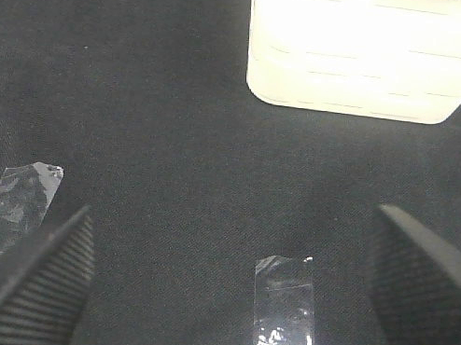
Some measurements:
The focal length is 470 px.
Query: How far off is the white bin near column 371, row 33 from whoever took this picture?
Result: The depth is 37.6 cm.
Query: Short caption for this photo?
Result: Cream slotted object on a dark surface
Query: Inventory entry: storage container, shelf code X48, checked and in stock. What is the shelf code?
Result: The shelf code is X48.
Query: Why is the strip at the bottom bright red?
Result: The strip at the bottom isn't red; it looks clear and shiny.
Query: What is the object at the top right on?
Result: On a dark, flat surface
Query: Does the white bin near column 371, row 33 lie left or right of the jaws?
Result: The answer is right.
